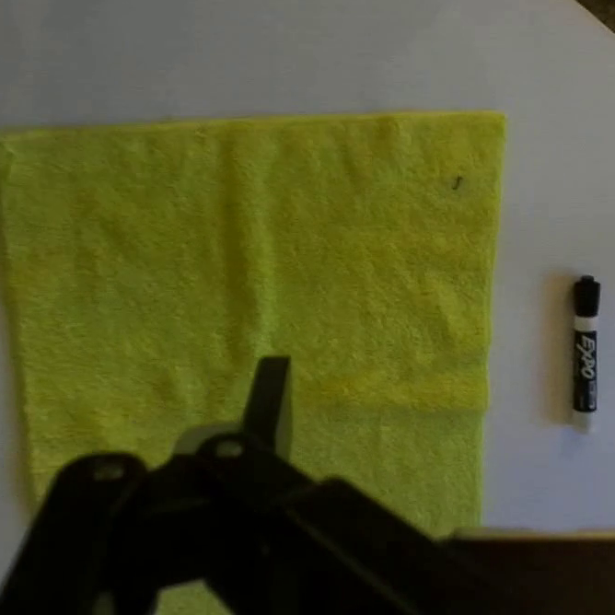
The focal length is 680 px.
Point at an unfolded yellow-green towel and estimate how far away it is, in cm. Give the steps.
Position in the image: (342, 266)
Edge pixels: (2, 297), (491, 324)
Size in the image = sqrt((491 - 2)**2 + (324 - 297)**2) = 490 px
Real size ~ 32.0 cm
Depth = focal length * real size / size in the image = 680 * 32.0 / 490 = 44.4 cm
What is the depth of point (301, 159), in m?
0.425
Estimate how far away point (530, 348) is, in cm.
49.7
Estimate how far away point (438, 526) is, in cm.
52.0
